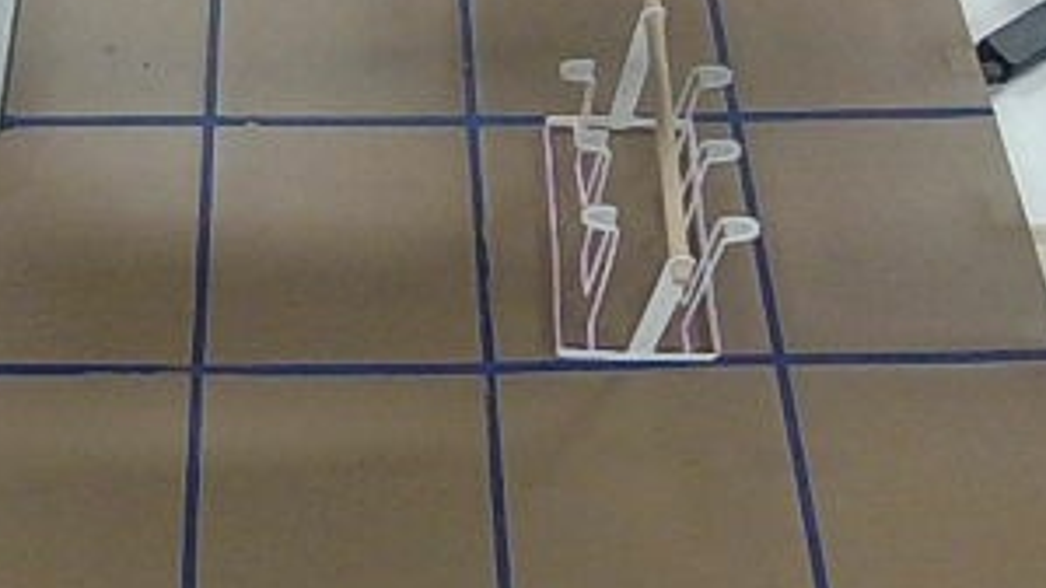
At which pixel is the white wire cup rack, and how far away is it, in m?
(638, 239), 1.115 m
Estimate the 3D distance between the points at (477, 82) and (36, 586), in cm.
58.1
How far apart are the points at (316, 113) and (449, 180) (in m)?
0.138
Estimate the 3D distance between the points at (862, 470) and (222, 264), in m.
0.543
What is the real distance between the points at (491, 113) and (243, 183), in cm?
23.7
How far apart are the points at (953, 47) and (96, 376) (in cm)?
84.4
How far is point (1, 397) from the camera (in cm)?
105.2
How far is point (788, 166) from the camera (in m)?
1.151
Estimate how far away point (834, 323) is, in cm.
108.1
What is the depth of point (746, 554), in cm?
98.5
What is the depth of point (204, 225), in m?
1.129
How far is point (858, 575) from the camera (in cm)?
97.6
